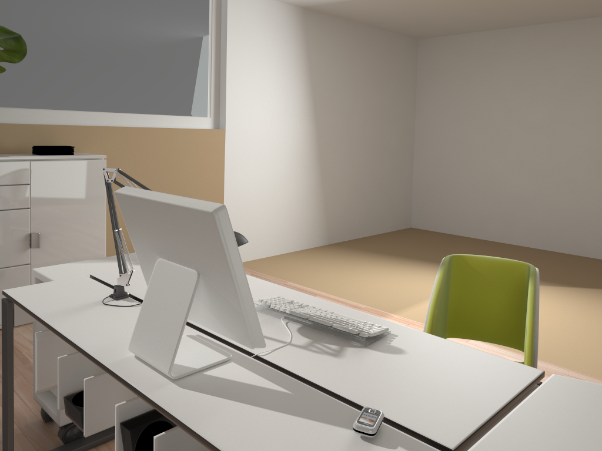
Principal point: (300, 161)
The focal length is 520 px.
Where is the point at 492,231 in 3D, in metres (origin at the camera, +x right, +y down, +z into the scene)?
(2.40, 0.88, 6.49)

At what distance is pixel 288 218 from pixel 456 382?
4.33 meters

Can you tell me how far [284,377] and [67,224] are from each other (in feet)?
8.98

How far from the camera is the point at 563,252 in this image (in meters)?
5.91

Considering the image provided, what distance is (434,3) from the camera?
205 inches

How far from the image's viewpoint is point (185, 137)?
4.57m

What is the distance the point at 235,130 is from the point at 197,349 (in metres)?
3.69

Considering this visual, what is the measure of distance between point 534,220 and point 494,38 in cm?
227

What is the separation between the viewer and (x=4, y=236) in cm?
323

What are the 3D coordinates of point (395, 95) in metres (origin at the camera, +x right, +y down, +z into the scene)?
(1.26, -0.88, 6.85)

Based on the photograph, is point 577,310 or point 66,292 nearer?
point 66,292

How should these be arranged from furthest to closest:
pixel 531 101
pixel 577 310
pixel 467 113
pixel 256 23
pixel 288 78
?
1. pixel 467 113
2. pixel 531 101
3. pixel 288 78
4. pixel 256 23
5. pixel 577 310

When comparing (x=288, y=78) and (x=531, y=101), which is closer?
(x=288, y=78)

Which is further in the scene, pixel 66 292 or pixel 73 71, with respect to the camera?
pixel 73 71

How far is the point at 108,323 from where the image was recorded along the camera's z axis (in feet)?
5.17

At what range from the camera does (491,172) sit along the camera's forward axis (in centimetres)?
647

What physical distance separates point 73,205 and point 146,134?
3.17ft

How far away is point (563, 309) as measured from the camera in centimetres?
393

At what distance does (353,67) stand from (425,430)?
214 inches

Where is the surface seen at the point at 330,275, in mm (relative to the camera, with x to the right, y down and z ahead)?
(271, 1042, 4719)

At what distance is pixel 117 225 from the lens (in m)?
1.81

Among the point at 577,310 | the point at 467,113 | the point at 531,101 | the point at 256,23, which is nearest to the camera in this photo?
the point at 577,310

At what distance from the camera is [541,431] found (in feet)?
3.45
